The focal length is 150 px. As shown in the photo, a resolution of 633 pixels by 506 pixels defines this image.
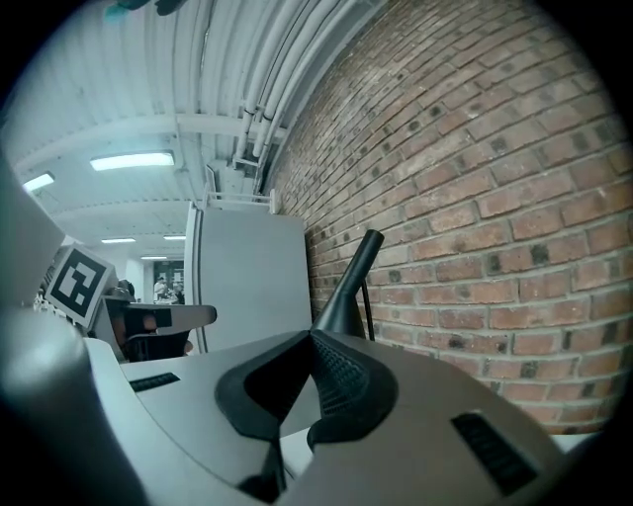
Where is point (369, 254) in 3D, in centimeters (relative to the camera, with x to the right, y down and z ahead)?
(11.5, -0.1, 30.7)

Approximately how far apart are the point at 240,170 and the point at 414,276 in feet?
6.819

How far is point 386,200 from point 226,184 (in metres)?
2.161

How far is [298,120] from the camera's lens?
3.426 ft

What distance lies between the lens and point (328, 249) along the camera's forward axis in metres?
0.703

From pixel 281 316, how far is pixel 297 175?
0.952 metres

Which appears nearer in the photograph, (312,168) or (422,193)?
(422,193)

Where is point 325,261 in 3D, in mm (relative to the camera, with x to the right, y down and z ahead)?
(52, 31, 721)

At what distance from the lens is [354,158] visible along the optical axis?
0.533m

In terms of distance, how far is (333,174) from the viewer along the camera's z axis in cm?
65.7

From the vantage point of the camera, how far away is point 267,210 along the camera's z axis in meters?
1.395

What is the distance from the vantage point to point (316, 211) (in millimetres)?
800

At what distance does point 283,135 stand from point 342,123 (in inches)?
45.33

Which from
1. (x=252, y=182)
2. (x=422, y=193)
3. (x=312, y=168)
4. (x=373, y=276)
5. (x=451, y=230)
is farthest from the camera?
(x=252, y=182)

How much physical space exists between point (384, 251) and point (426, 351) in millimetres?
315

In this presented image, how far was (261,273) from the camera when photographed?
0.622m

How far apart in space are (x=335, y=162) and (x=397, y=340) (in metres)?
0.756

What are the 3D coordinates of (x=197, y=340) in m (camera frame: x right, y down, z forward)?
(-0.442, 0.321, 0.430)

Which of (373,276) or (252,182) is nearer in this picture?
(373,276)

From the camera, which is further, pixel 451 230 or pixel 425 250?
pixel 425 250

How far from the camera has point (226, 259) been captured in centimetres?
56.2

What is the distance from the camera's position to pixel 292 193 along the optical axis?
1100mm

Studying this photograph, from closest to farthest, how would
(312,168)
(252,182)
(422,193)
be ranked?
1. (422,193)
2. (312,168)
3. (252,182)
